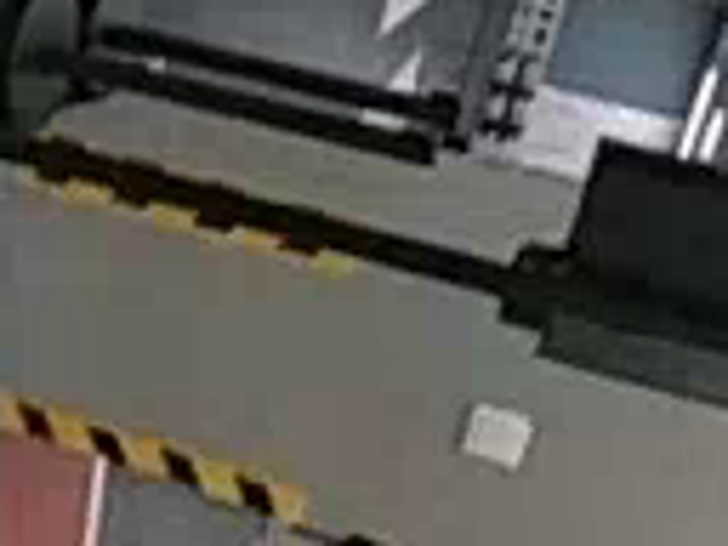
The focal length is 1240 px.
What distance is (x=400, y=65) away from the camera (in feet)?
25.336

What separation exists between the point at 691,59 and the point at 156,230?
30.376 feet

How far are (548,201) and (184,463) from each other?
1.057 m

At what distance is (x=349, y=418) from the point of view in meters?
2.655

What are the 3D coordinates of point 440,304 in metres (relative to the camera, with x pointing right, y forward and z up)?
(0.150, 2.547, -0.069)

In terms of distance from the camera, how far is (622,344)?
180.1cm

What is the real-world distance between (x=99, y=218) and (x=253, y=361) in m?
0.453

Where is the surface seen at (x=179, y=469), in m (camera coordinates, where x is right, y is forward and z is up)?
(-0.427, 2.773, -0.452)

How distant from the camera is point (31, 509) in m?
3.320

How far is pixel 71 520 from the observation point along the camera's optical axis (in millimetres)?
3716

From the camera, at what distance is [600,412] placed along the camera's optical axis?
254.3 cm

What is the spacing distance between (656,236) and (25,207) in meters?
1.488

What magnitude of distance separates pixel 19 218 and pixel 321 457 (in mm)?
849

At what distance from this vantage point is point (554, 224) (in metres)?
2.875

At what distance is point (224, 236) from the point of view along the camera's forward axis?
260.6 centimetres

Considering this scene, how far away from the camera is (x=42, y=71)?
102.39 inches

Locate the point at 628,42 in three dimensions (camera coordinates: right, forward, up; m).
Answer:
(2.272, 11.192, 1.988)
